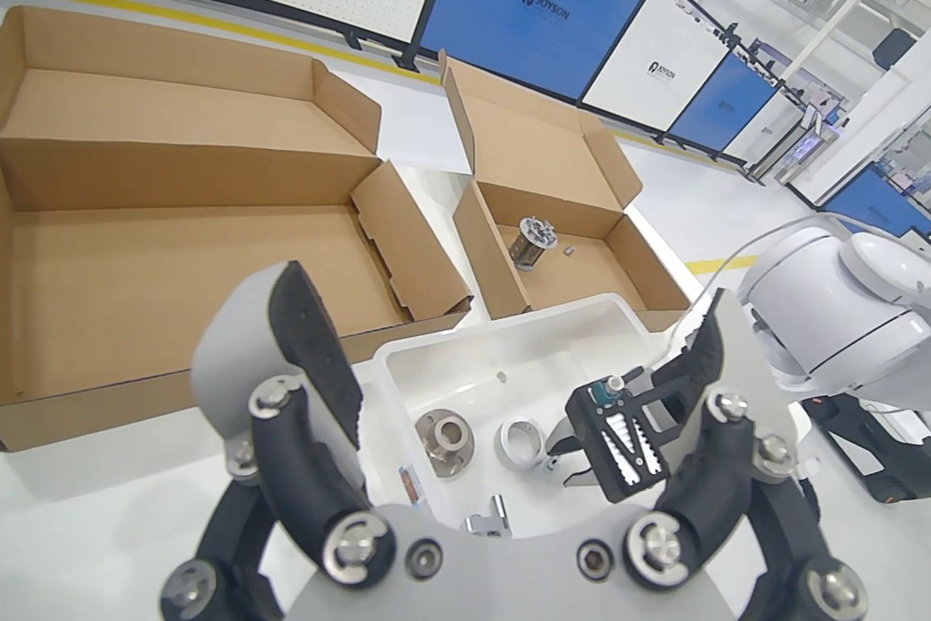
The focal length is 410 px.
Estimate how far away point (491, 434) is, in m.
0.392
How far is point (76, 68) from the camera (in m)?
0.402
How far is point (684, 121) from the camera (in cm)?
289.9
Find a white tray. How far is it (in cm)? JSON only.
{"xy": [607, 301], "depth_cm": 45.3}
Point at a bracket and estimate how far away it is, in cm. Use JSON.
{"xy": [496, 522], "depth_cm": 31.8}
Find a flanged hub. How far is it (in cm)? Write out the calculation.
Position in the image: (444, 436)
Opposite edges: (434, 409), (462, 472)
Span in the image = √((462 − 434)² + (472 − 409)²) = 69 px
Actual span ≈ 5.7 cm
Distance from the camera = focal length × actual span ÷ span in the image = 410 × 5.7 ÷ 69 = 33.9 cm
